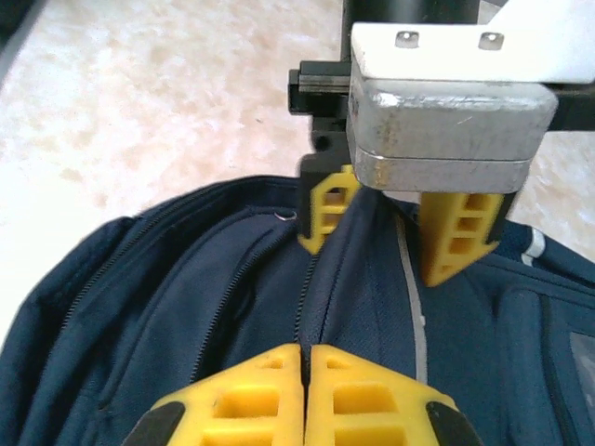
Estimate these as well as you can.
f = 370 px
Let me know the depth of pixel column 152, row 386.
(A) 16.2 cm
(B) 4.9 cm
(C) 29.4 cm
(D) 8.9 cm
A
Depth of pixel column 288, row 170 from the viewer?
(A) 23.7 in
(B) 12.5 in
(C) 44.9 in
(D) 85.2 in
B
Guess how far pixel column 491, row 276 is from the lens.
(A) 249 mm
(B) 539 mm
A
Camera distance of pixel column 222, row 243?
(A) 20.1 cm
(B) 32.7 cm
A
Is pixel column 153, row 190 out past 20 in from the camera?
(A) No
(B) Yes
A
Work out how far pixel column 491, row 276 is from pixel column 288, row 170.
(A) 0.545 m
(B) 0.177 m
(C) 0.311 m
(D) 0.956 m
B
